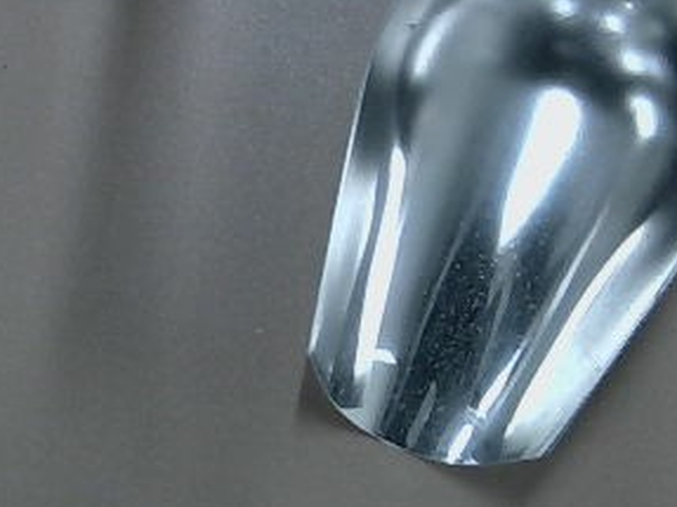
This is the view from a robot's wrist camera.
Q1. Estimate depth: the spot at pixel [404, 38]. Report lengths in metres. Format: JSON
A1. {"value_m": 0.296}

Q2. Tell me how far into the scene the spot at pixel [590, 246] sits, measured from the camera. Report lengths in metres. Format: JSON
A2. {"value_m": 0.300}

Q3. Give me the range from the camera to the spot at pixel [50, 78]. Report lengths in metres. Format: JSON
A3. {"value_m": 0.323}

